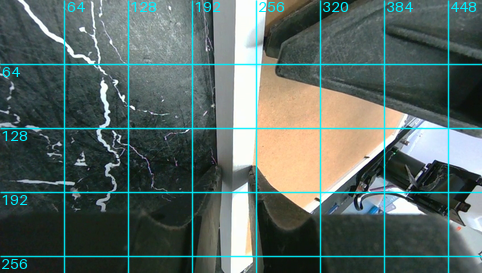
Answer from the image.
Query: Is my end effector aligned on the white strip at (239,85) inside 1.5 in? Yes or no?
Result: No
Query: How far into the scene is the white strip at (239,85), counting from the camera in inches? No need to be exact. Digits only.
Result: 4
